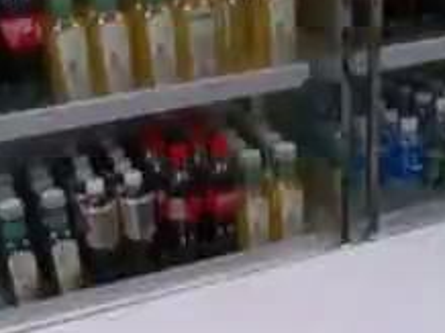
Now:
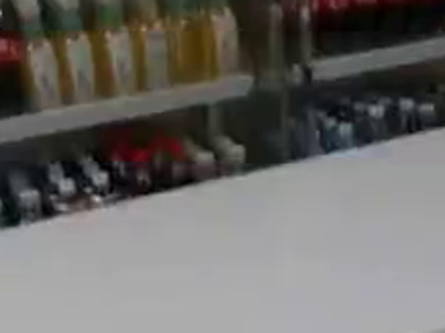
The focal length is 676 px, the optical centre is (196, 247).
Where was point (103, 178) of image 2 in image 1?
[135, 177]
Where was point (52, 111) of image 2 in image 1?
[80, 102]
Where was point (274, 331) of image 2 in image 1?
out of view
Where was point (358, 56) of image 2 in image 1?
[429, 42]
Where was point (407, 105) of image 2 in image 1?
out of view
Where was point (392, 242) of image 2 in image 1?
out of view
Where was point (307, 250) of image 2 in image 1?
out of view
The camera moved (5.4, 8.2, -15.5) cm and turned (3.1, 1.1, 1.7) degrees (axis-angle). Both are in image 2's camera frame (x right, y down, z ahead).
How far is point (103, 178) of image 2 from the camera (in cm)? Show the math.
Same point in image 1: (135, 177)
Lens distortion: small
With the camera's turn undone = (135, 177) rotated by (-3.1, -1.1, -1.7) degrees = (121, 216)
Shift in y = 216 - 178 = 38 px
Pixels from centre = 216 - 247 = -31 px
Depth = (focal length * move down - pixels from centre * move ahead) / shift = (676 * 8.2 - (-31) * (-15.5)) / 38 = (5543.2 - 480.5) / 38 = 5062.7 / 38 = 133.2 cm
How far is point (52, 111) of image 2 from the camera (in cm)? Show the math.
Same point in image 1: (80, 102)
Lens distortion: small
With the camera's turn undone = (80, 102) rotated by (-3.1, -1.1, -1.7) degrees = (64, 143)
Shift in y = 143 - 111 = 32 px
Pixels from centre = 143 - 247 = -104 px
Depth = (focal length * move down - pixels from centre * move ahead) / shift = (676 * 8.2 - (-104) * (-15.5)) / 32 = (5543.2 - 1612) / 32 = 3931.2 / 32 = 122.8 cm
